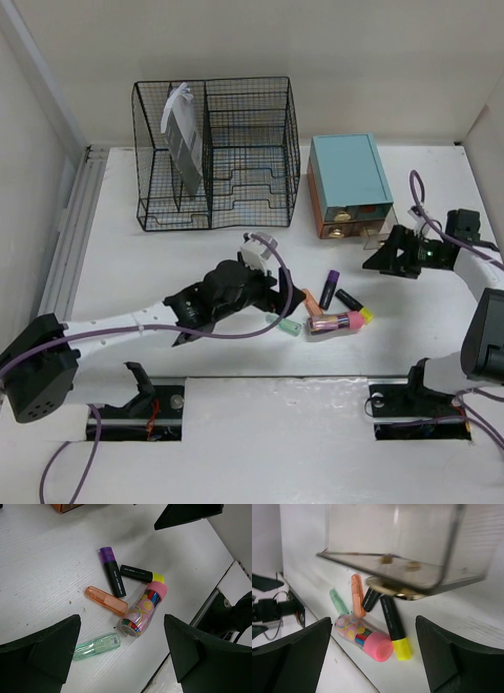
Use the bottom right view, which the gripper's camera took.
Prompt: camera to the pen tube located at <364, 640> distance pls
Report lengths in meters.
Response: 0.262 m

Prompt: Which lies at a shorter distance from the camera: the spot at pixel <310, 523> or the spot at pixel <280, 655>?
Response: The spot at pixel <280, 655>

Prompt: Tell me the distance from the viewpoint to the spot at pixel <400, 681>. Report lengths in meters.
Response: 0.271 m

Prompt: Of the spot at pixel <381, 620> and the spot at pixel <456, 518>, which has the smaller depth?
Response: The spot at pixel <456, 518>

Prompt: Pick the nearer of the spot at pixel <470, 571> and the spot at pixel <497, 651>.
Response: The spot at pixel <497, 651>

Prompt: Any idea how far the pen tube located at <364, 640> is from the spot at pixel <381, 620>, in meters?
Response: 0.046 m

